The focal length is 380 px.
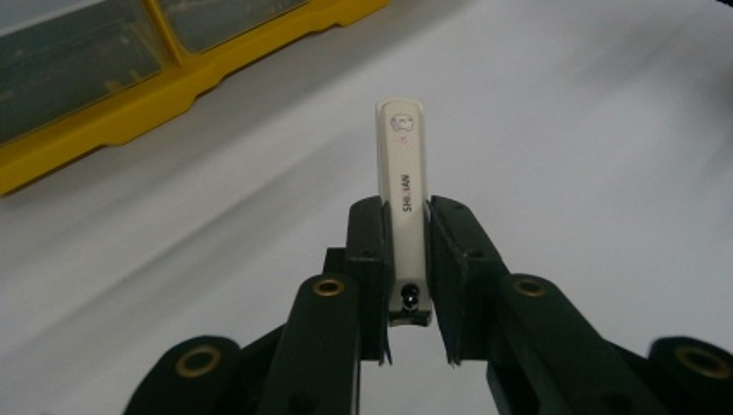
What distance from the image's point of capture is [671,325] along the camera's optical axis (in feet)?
0.66

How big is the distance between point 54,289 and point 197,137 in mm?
116

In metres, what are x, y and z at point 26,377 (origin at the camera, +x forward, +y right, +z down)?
(0.175, -0.160, 0.080)

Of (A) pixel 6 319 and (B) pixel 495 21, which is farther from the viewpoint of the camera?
(B) pixel 495 21

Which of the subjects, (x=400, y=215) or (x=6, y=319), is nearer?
(x=400, y=215)

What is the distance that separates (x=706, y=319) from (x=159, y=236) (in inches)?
12.01

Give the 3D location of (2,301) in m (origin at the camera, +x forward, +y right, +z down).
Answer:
(0.192, -0.187, 0.048)

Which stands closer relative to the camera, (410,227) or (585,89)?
(410,227)

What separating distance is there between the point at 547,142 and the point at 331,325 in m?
0.24

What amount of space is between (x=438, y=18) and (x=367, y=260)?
308mm

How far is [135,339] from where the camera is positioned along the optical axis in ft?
0.61

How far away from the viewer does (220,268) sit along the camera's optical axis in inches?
8.09

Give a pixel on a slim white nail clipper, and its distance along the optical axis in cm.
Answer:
[401, 173], 9.4 cm

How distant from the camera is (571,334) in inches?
2.27

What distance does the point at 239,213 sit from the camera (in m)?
0.22

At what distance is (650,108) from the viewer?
0.908 ft

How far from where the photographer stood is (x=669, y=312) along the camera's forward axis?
203 mm

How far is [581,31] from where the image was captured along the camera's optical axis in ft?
1.04
